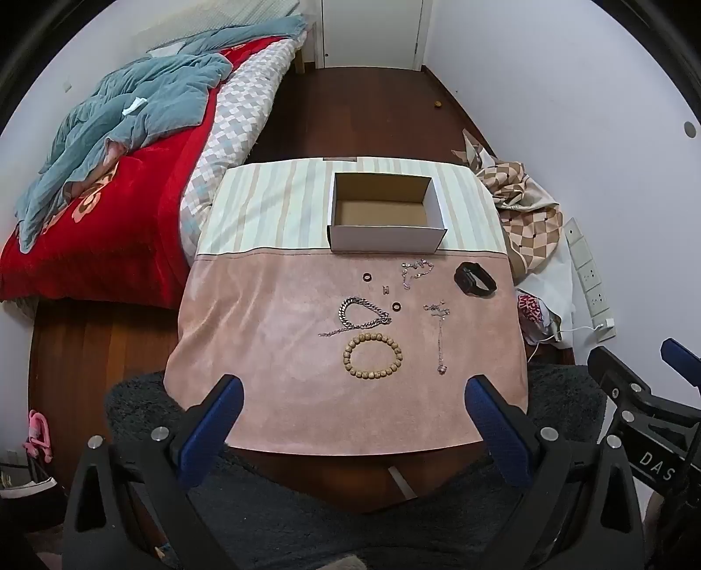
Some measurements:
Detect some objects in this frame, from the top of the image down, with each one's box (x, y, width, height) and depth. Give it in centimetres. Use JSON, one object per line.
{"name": "brown checkered cloth", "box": [453, 131, 110, 147], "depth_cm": 76.8}
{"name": "open cardboard box", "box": [327, 172, 120, 81], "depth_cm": 47.7}
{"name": "black wristband", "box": [454, 262, 43, 35], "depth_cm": 40.2}
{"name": "silver necklace", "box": [319, 296, 73, 41], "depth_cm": 40.1}
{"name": "silver necklace", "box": [424, 300, 26, 75], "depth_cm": 41.1}

